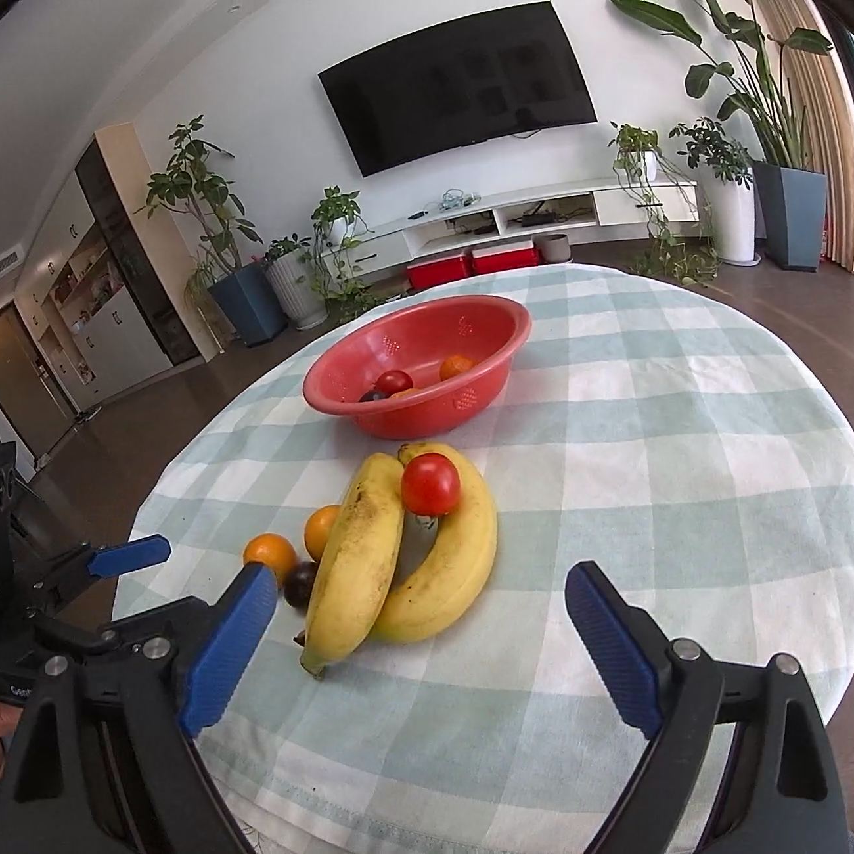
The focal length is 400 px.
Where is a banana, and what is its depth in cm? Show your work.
Position in the image: (357, 567)
Edge pixels: (323, 556), (391, 579)
Apparent size = sqrt((391 - 323)**2 + (579 - 556)**2) = 72 px
Actual size ~ 3.2 cm
Depth = focal length * actual size / apparent size = 400 * 3.2 / 72 = 17.8 cm
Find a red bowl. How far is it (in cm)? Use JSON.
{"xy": [484, 330], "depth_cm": 35.3}
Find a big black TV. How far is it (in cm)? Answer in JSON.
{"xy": [393, 111], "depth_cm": 158.1}
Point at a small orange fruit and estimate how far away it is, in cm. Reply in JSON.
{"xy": [316, 532], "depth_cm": 21.4}
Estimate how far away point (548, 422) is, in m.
0.273
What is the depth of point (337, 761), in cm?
14.0
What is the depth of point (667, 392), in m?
0.254
